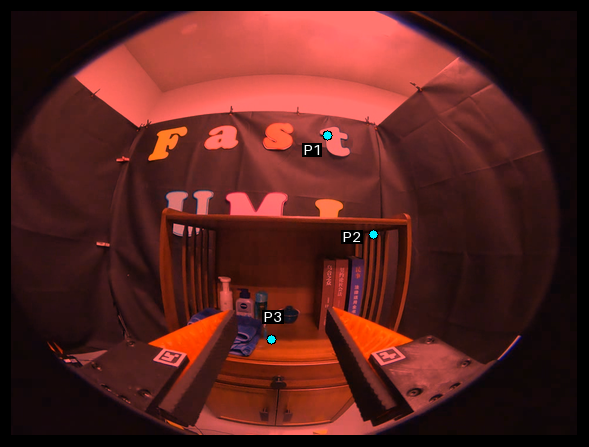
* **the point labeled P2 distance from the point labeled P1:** 106.4 cm.
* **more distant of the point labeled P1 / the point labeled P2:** The point labeled P1.
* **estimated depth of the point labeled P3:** 44.6 cm.
